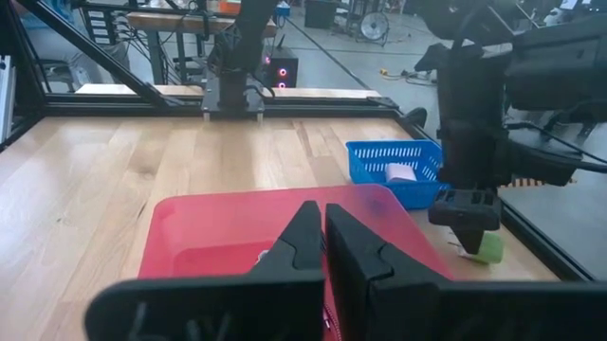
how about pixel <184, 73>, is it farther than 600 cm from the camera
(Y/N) N
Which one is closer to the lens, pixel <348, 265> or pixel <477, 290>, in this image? pixel <477, 290>
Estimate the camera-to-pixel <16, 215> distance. 36.0 cm
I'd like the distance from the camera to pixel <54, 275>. 29.9 cm
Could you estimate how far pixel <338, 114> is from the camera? 69.5 cm
